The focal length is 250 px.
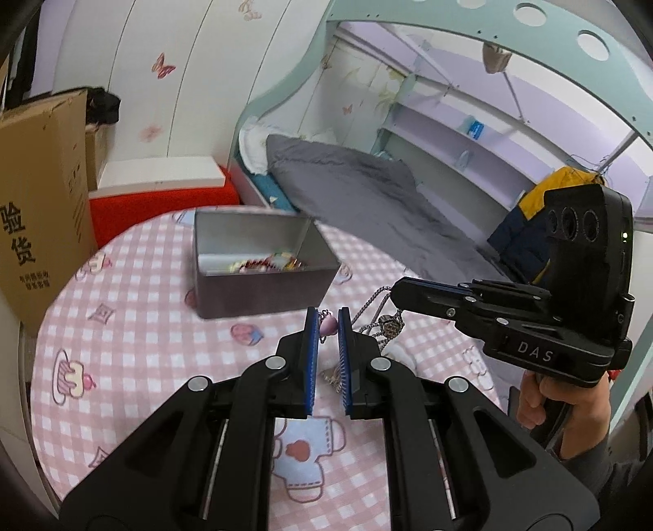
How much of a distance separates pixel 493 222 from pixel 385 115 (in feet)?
3.75

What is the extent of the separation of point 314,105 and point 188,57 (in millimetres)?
830

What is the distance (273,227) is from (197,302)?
5.16 inches

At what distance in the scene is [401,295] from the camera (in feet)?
0.49

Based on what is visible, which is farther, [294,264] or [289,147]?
[289,147]

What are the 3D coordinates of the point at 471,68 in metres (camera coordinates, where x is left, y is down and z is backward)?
(-1.001, -1.283, -1.199)

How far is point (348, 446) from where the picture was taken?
171 mm

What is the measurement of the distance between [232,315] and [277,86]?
4.454 feet

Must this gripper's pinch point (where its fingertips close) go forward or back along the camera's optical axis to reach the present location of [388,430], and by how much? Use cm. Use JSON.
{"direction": "back", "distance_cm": 7.5}

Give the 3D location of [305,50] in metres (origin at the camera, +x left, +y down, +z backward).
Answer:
(0.124, -1.129, -1.089)

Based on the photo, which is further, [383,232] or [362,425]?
[383,232]

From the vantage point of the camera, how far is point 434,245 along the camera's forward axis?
40.73 inches

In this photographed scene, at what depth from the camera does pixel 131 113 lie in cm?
80.0

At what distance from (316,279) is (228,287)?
0.288ft

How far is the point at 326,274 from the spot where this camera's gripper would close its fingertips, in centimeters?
12.4

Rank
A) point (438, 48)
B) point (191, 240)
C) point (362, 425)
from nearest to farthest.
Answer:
point (362, 425) → point (191, 240) → point (438, 48)

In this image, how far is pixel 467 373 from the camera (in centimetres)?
28.1

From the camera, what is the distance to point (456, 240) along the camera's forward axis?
3.835 feet

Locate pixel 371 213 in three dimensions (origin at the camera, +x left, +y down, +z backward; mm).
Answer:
(-182, -160, -1053)

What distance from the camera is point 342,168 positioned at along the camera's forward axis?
133.8 centimetres

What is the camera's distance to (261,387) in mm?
66

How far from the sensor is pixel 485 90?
1.18 meters

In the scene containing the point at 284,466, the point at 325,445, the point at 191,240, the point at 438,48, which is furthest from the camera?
the point at 438,48

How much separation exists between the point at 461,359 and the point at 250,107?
1.42m

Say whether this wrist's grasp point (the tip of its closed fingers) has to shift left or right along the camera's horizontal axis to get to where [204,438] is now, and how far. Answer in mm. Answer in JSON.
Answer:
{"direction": "left", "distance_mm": 34}

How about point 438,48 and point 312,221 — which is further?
point 438,48

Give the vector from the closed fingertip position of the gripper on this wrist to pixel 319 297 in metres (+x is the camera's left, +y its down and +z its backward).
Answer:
(0.009, 0.015, -0.146)
